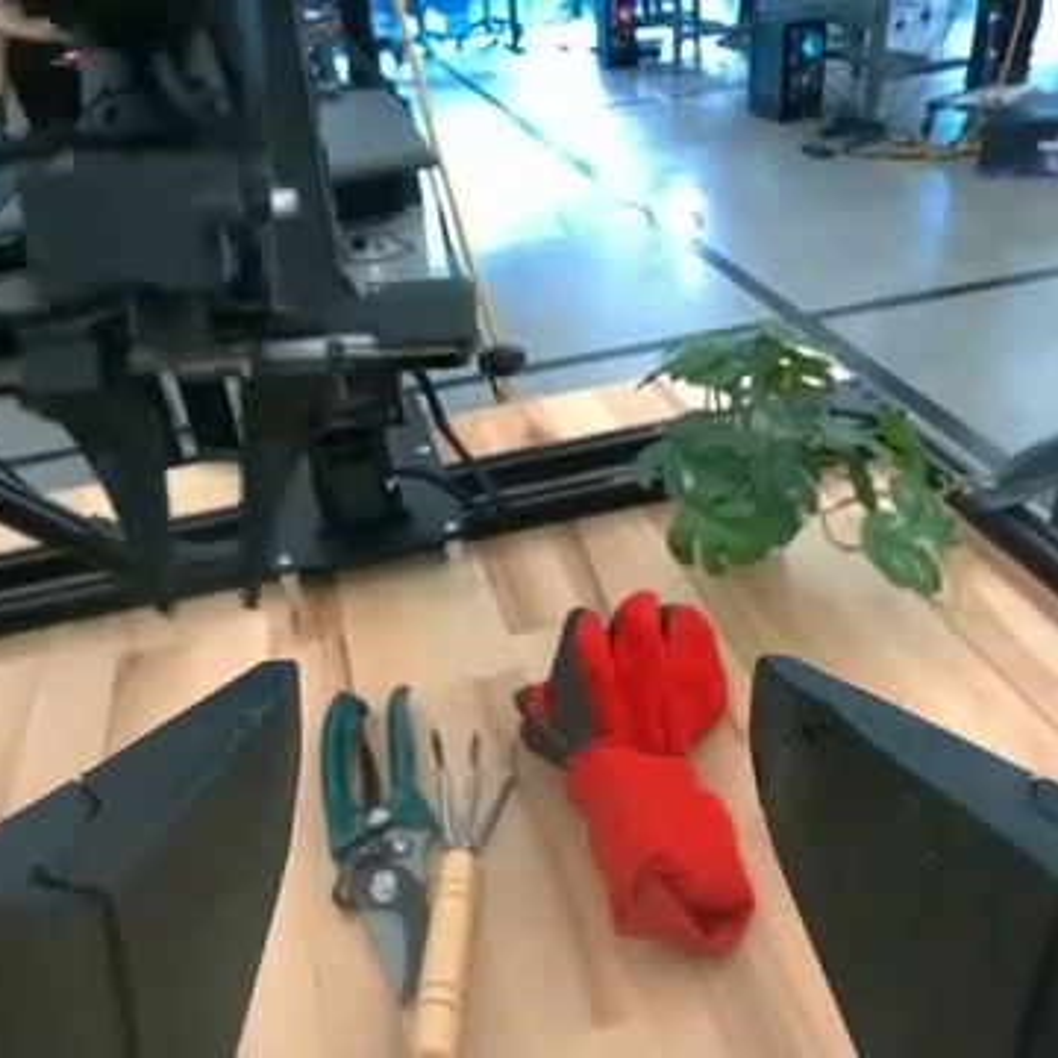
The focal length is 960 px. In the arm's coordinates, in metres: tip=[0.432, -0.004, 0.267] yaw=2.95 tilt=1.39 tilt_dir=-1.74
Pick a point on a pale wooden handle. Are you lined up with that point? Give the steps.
Pale wooden handle: pixel (454, 909)
Spot straight below the gripper: below the image
Offset right in the image: about -0.038 m
Offset up in the image: about 0.172 m
Image right, in the arm's axes = (cos(yaw), sin(yaw)) = (cos(2.95), sin(2.95)) = (-0.982, 0.190)
Image up, in the arm's axes = (-sin(yaw), cos(yaw)) = (-0.190, -0.982)
Move = offset right * image right + offset up * image up = -0.038 * (-0.982, 0.190) + 0.172 * (-0.190, -0.982) = (0.005, -0.176) m
Target = tip + move = (0.432, -0.004) + (0.005, -0.176) = (0.437, -0.180) m
Length of the move = sqrt(0.005^2 + (-0.176)^2) = 0.176 m
Lined up (within 0.02 m)? 0.176 >= 0.02, so no
